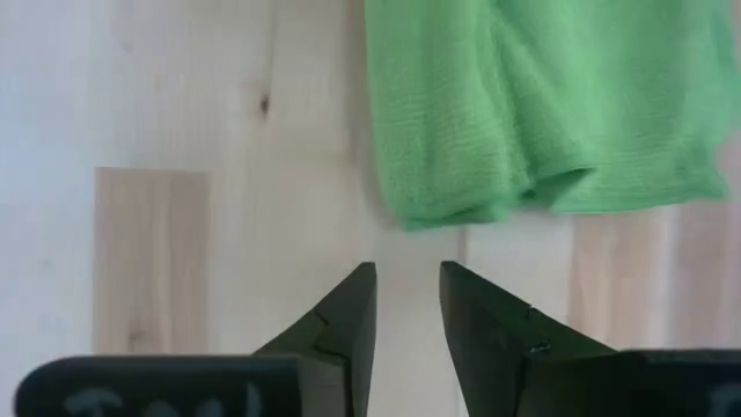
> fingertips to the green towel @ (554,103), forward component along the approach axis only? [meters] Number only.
0.038
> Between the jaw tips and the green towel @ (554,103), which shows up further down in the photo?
the jaw tips
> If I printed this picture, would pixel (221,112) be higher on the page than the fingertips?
yes
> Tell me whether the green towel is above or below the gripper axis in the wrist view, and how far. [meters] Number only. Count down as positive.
-0.045
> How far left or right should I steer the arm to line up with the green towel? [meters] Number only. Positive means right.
+0.052
